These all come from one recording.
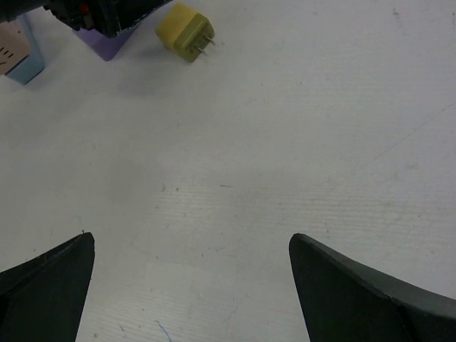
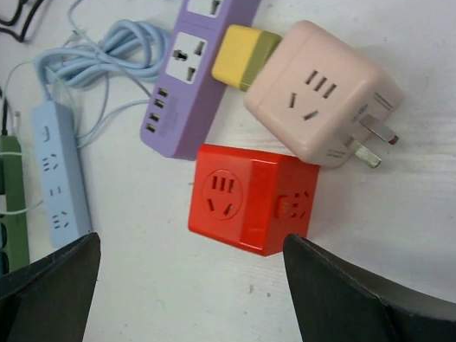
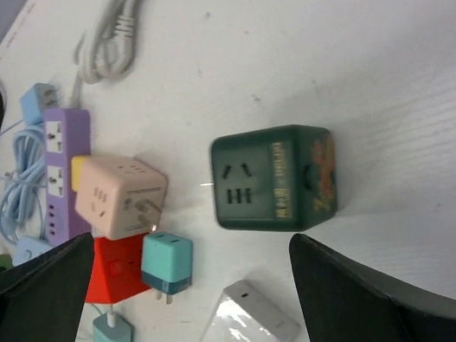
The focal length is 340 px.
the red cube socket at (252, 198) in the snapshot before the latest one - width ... 0.057 m.
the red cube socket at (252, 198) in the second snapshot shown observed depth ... 0.193 m.
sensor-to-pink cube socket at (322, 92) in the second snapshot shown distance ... 0.168 m.
